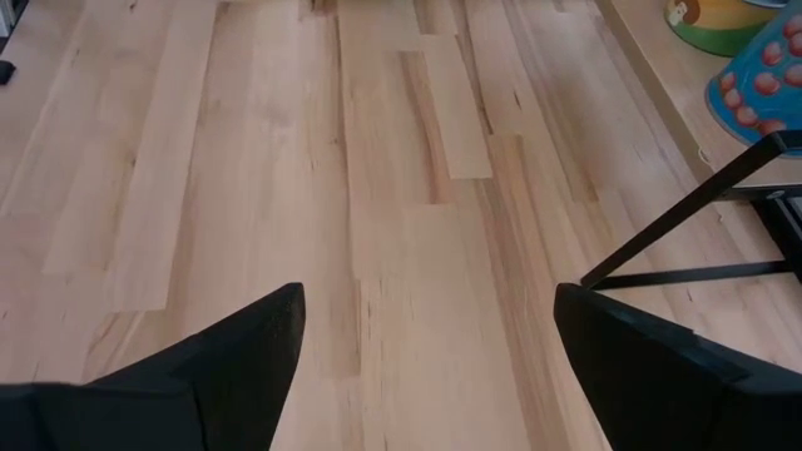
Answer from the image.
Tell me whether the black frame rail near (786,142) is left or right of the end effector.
right
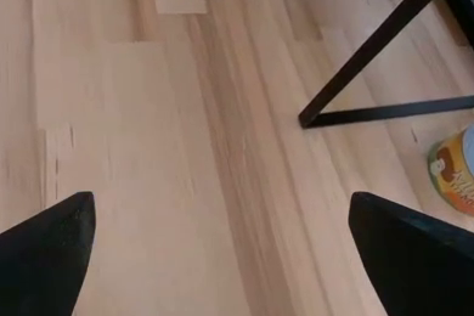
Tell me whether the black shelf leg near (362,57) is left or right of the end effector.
right
